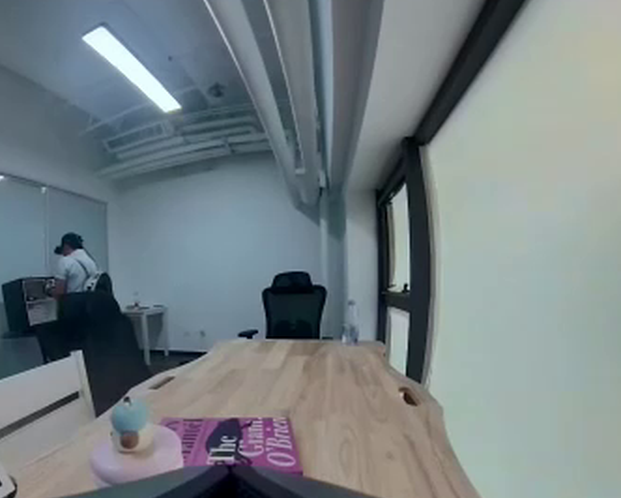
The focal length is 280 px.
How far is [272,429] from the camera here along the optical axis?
399 mm

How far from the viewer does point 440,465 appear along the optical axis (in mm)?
353

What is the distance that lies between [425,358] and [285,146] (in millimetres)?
1672

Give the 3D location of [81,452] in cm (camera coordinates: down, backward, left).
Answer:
(32.6, -28.5, 37.3)

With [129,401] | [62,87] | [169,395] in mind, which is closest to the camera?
[129,401]

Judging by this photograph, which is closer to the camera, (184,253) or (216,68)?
(216,68)

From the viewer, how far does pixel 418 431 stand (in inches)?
18.12

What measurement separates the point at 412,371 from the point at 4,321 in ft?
11.30

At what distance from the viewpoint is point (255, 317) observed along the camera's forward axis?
3.39m

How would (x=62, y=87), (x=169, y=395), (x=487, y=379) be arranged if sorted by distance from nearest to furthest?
(x=169, y=395) < (x=487, y=379) < (x=62, y=87)

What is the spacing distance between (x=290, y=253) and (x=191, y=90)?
2.17 metres

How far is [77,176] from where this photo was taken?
2966mm

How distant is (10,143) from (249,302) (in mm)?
3335

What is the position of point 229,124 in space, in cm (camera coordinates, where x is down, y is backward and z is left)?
(-151.1, -328.9, 89.1)

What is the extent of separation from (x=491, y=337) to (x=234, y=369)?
0.90m

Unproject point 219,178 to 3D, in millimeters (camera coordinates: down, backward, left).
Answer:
(-967, -3696, 1156)

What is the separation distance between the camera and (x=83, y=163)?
307.0 centimetres

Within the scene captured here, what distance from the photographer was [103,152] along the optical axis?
349.0 centimetres

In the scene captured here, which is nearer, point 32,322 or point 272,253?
point 32,322

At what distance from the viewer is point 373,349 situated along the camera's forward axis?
1.15 m

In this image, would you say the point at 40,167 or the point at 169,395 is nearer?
the point at 169,395

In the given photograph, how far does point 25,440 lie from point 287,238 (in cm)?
326.4

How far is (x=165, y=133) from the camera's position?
3.15 m
